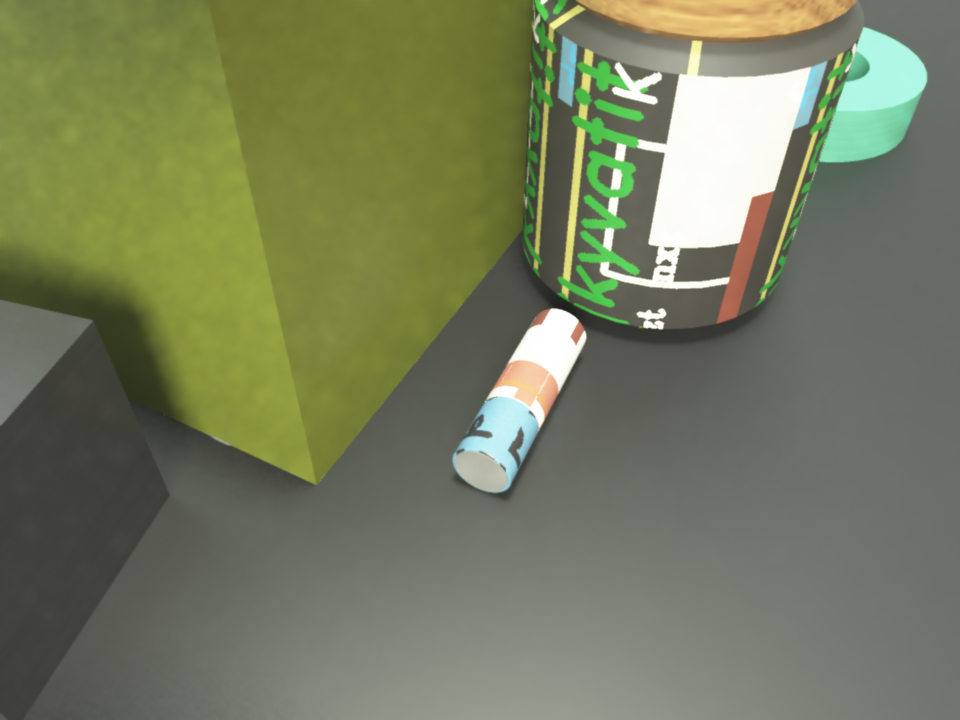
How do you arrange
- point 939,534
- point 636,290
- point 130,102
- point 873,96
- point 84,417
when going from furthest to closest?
1. point 873,96
2. point 636,290
3. point 939,534
4. point 84,417
5. point 130,102

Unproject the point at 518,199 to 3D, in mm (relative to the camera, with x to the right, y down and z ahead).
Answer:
(11, -47, 252)

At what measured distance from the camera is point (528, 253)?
24.2 cm

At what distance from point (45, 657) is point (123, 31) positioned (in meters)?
0.114

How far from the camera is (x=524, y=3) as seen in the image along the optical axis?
20.9cm

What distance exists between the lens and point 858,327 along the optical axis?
23.4cm

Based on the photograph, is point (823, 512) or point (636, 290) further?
point (636, 290)

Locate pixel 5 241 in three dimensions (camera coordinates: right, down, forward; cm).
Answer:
(-10.6, -2.6, 19.2)

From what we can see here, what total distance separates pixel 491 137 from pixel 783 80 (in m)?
0.073

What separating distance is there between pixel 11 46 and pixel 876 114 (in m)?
0.249

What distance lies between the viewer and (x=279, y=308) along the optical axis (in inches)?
6.22

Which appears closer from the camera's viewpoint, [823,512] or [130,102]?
[130,102]

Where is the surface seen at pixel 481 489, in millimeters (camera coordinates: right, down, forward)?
(0, 30, 196)

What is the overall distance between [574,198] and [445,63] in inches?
1.83

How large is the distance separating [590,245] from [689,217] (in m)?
0.026

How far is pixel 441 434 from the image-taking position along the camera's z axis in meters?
0.207

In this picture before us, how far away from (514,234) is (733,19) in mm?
103

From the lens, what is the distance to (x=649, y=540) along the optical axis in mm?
187

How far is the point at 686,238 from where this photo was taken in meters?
0.203

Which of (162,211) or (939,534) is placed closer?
(162,211)

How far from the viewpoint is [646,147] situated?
0.188 metres

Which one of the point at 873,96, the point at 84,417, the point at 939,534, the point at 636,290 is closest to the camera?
the point at 84,417

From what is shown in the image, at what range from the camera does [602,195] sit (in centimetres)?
20.2
